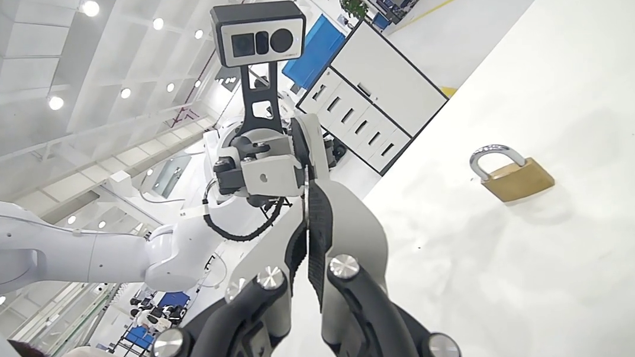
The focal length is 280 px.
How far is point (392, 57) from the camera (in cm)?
167.3
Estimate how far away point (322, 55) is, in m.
1.85
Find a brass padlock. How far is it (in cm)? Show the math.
Position in the image: (522, 178)
Opposite edges: (493, 193), (522, 157)
Size in pixels = √((522 - 493)² + (193 - 157)²) = 46 px
Real size ≈ 4.0 cm
Distance from the camera = focal length · real size / size in pixels = 280 · 4.0 / 46 = 24.3 cm
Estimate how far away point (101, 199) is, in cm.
483.8
